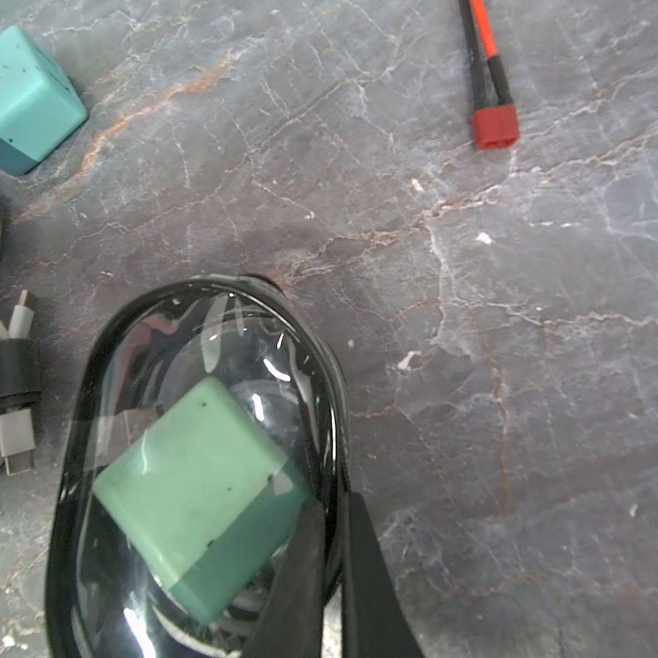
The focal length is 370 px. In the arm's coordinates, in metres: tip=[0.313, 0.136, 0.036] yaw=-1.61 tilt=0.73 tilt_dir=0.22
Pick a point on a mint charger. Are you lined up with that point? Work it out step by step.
Mint charger: pixel (197, 484)
Spot straight below the gripper: (348, 505)
Offset right in the image: about -0.030 m
Offset up in the image: about 0.011 m
Image right, in the arm's axes = (cos(yaw), sin(yaw)) = (cos(-1.61), sin(-1.61)) = (-0.039, -0.999)
Image up, in the arm's axes = (-sin(yaw), cos(yaw)) = (0.999, -0.039)
Move = offset right * image right + offset up * image up = -0.030 * (-0.039, -0.999) + 0.011 * (0.999, -0.039) = (0.012, 0.030) m
Target = tip + move = (0.313, 0.136) + (0.012, 0.030) = (0.325, 0.166) m
Distance to move = sqrt(0.012^2 + 0.030^2) = 0.032 m
Lined up (within 0.02 m)? 0.032 >= 0.02, so no
